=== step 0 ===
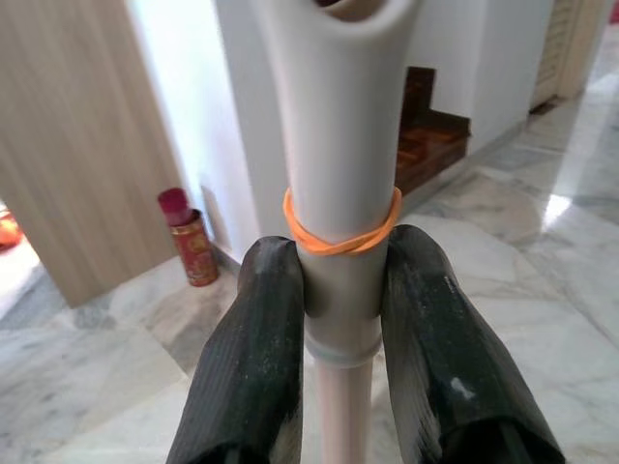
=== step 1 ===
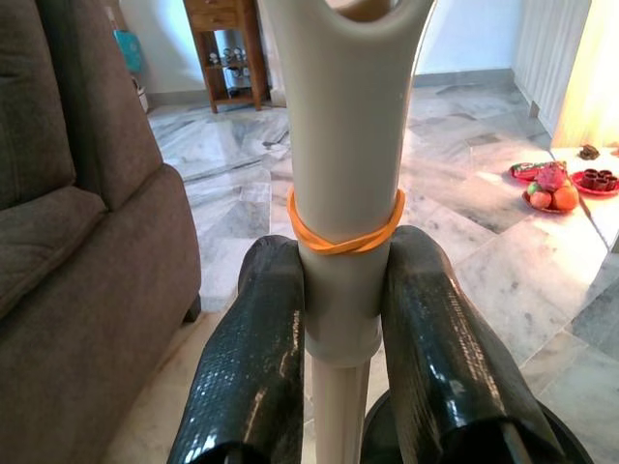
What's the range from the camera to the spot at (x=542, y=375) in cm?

85.4

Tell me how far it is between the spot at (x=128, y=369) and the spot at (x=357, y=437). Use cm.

77.2

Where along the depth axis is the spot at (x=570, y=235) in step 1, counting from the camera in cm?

120.0

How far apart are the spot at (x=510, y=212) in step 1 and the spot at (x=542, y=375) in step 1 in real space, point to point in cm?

62.4

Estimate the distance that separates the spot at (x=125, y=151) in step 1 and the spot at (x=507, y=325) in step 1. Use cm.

95.5

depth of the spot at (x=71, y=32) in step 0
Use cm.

95.9

